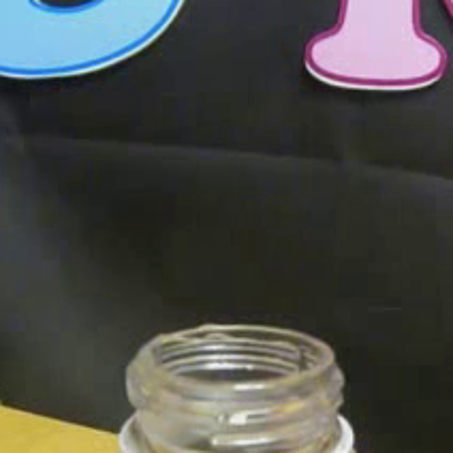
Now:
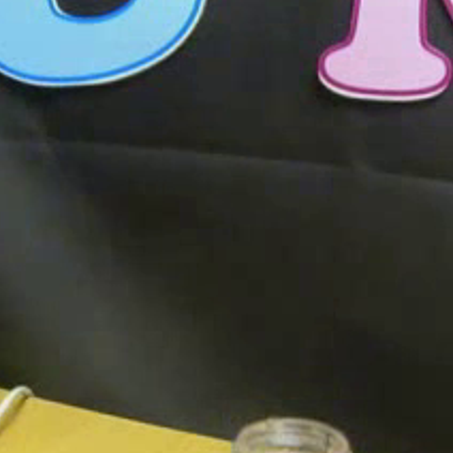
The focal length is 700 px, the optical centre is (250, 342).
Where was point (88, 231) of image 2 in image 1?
[61, 229]
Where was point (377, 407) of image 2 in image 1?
[367, 418]
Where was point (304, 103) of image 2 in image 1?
[291, 94]
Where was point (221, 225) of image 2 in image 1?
[200, 222]
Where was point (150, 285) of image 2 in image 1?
[125, 286]
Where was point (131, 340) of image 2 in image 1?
[104, 345]
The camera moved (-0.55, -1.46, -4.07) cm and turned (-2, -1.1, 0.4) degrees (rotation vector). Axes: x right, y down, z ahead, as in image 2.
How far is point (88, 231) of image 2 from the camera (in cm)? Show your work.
In image 1: (61, 229)
Lens distortion: too large to triangulate
Depth ~ 63.5 cm
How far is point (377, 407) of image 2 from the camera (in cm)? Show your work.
In image 1: (367, 418)
Lens distortion: too large to triangulate
Depth ~ 59.9 cm
